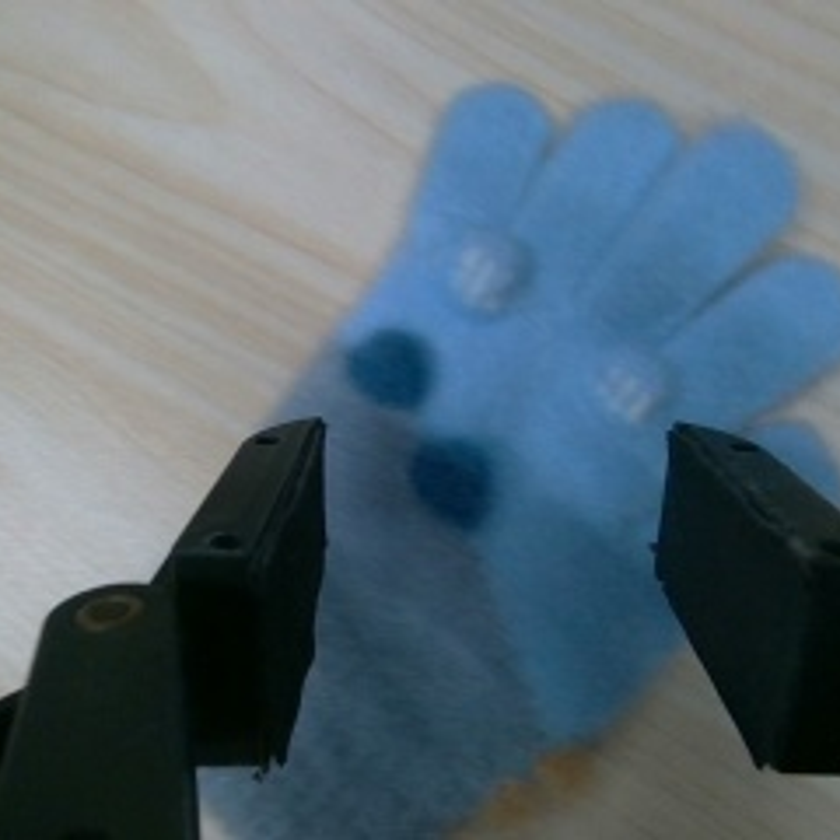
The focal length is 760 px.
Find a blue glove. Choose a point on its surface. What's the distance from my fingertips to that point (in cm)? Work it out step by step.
Where the fingertips would meet: at (479, 464), depth ≈ 11.2 cm
Blue glove: at (582, 313), depth ≈ 12.7 cm
Ahead = object depth - fingertip depth = 12.7 - 11.2 = 1.5 cm
Right of the fingertips ≈ 1.8 cm
Down from the fingertips ≈ -2.4 cm
Total distance = √(ahead² + right² + down²) = √(1.5² + 1.8² + (-2.4)²) = 3.4 cm
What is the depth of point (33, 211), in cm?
13.8
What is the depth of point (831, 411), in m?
0.121
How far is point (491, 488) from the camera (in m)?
0.126
